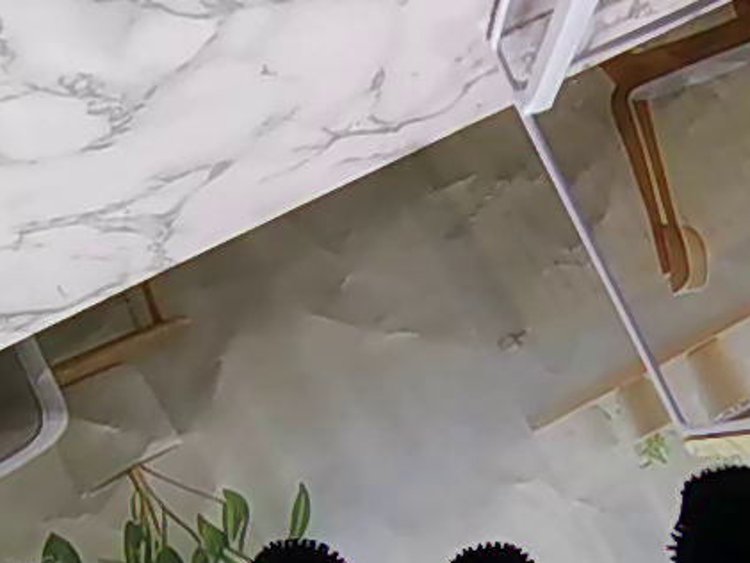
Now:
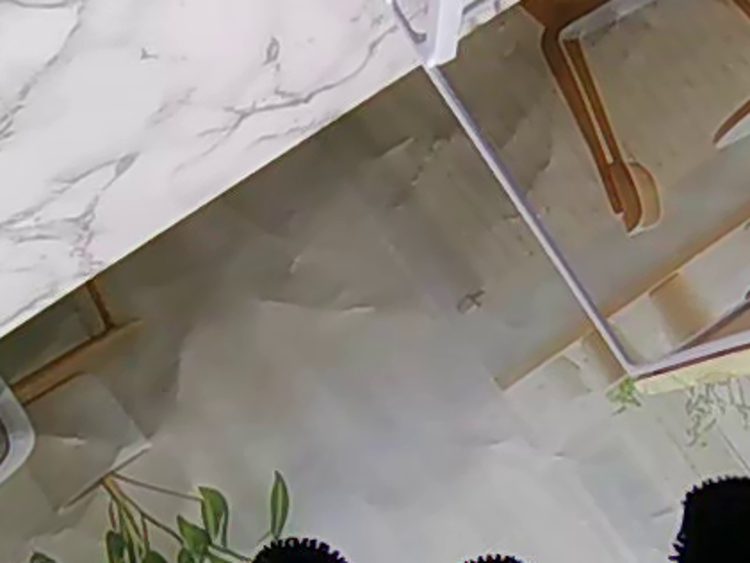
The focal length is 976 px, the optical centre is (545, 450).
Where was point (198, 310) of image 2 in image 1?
[245, 315]
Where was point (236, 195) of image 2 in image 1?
[296, 208]
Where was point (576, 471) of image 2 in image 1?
[595, 519]
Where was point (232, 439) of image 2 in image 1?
[262, 445]
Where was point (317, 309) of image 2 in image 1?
[362, 328]
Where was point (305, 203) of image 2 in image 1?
[363, 225]
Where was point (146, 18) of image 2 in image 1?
[275, 37]
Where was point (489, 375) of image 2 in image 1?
[521, 414]
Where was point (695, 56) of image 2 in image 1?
out of view
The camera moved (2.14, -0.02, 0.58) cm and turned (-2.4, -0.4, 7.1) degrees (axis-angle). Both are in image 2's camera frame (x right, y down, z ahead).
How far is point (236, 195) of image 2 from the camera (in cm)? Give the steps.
Same point in image 1: (296, 208)
Lens distortion: small
With the camera's turn undone = (296, 208) rotated by (2.4, 0.4, -7.1) degrees = (270, 197)
Shift in x = 270 - 236 = 34 px
Pixels from centre = 270 - 545 = -275 px
Depth = (focal length · move right - pixels from centre · move ahead) / shift = (976 · 2.14 - (-275) · 0.58) / 34 = (2088.64 - (-159.5)) / 34 = 2248.14 / 34 = 66.1 cm
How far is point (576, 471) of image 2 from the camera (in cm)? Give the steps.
Same point in image 1: (595, 519)
Lens distortion: small
With the camera's turn undone = (595, 519) rotated by (2.4, 0.4, -7.1) degrees = (607, 471)
Shift in x = 607 - 576 = 31 px
Pixels from centre = 607 - 545 = 62 px
Depth = (focal length · move right - pixels from centre · move ahead) / shift = (976 · 2.14 - 62 · 0.58) / 31 = (2088.64 - 35.96) / 31 = 2052.68 / 31 = 66.2 cm
